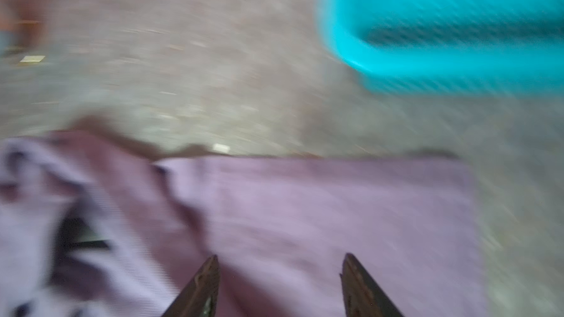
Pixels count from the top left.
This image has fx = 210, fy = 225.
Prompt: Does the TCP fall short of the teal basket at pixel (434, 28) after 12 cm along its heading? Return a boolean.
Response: true

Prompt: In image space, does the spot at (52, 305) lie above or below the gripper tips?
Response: below

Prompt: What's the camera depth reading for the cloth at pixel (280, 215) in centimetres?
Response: 20.8

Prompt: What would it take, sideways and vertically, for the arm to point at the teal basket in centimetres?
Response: right 15.7, up 9.1

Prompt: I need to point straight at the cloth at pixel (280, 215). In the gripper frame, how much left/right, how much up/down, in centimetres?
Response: right 0.4, down 6.1

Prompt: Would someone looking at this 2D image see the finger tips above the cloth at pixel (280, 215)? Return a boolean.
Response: false

